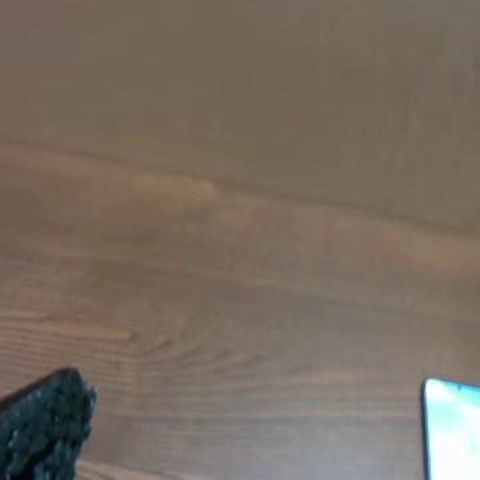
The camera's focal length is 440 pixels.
Q: how far is the phone at (460, 420) away from the gripper tips
A: The gap between the jaw tips and the phone at (460, 420) is about 38.4 centimeters.
